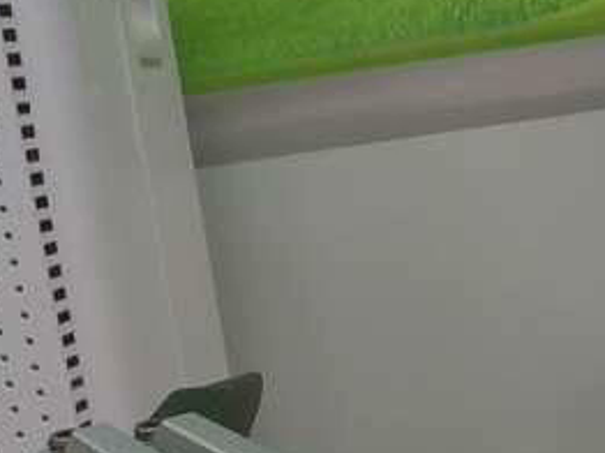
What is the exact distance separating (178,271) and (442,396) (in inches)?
19.16

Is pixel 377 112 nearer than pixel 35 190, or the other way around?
pixel 35 190

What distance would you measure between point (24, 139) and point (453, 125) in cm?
59.6

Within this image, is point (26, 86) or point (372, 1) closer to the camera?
point (26, 86)

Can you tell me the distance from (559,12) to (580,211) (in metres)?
0.232

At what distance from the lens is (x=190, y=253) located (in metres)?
0.776

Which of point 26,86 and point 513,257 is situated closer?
point 26,86

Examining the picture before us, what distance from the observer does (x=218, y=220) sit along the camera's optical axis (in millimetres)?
1089

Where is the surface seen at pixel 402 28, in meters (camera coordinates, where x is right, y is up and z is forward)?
(0.115, 0.225, 1.020)

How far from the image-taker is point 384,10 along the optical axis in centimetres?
101.9

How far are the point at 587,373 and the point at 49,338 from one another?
0.714m

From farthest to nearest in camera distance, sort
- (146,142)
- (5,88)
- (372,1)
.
(372,1)
(146,142)
(5,88)

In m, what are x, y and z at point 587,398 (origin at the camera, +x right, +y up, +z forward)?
(0.345, -0.209, 1.074)

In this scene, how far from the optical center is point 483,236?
1053 millimetres

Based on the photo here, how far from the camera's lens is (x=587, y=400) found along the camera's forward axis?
1075 millimetres

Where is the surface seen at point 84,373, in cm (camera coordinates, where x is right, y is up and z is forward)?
(-12.8, -8.7, 57.0)

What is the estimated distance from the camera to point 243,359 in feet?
3.669

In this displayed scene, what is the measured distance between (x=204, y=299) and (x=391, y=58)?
38.7cm

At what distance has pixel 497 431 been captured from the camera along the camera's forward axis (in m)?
1.097

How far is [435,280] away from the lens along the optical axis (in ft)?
3.515

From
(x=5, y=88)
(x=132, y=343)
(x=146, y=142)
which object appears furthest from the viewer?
(x=146, y=142)

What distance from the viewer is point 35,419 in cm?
57.0

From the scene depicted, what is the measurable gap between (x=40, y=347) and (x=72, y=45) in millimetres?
180
